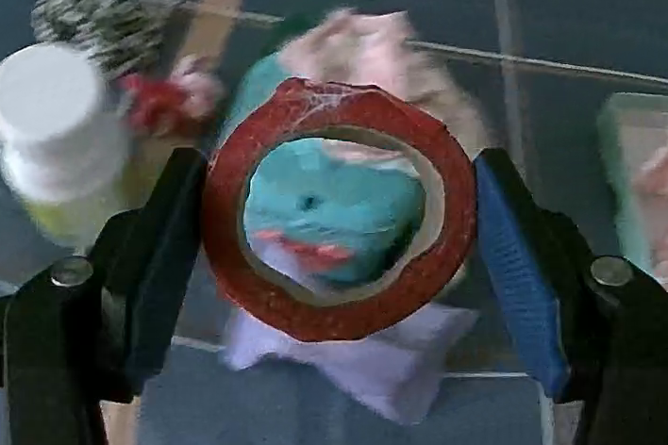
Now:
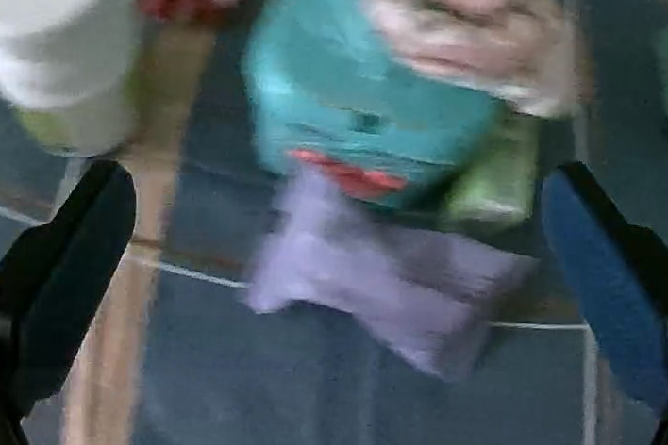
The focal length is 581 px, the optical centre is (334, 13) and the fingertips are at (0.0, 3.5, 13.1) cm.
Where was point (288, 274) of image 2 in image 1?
[258, 336]
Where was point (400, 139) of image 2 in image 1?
[336, 214]
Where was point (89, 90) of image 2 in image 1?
[89, 188]
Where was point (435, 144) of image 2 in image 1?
[364, 216]
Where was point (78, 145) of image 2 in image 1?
[81, 234]
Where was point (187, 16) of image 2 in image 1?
[167, 128]
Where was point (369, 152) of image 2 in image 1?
[312, 226]
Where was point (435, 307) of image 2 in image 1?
[388, 357]
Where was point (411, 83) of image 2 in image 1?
[341, 169]
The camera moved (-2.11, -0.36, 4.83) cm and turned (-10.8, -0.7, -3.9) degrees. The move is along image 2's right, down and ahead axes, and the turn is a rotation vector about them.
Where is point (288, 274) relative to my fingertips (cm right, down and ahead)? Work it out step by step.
In image 1: (258, 336)
Lens distortion: too large to triangulate
Depth ≈ 19.6 cm
Right of the camera ≈ -1.7 cm
Down from the camera ≈ 9.5 cm
Offset = (right, down, depth) - fingertips = (-1.7, 9.5, 19.6) - (0.0, 3.5, 13.1) = (-1.7, 6.0, 6.5) cm
Would closing now pinch that exact spot? no
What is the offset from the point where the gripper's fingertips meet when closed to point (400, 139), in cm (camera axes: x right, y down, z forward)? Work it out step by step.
In image 1: (336, 214)
Lens distortion: small
Without the rotation = (336, 214) rotated by (10.8, 0.7, 3.9) degrees = (333, 98)
Parallax in x = 333 - 400 = -67 px
Pixels from centre = 333 - 334 = -1 px
Depth = (focal length · move right - pixels from centre · move ahead) / parallax = (581 · (-2.11) - (-1) · 4.83) / (-67) = (-1225.91 - (-4.83)) / (-67) = -1221.08 / (-67) = 18.2 cm
Right of the camera = (x - centre x) · depth / focal length = (400 - 334) · 18.2 / 581 = 2.1 cm
Down from the camera = (y - centre y) · depth / focal length = (139 - 13) · 18.2 / 581 = 3.9 cm
Offset = (right, down, depth) - fingertips = (2.1, 3.9, 18.2) - (0.0, 3.5, 13.1) = (2.1, 0.4, 5.1) cm
Would closing now pinch that exact spot? no
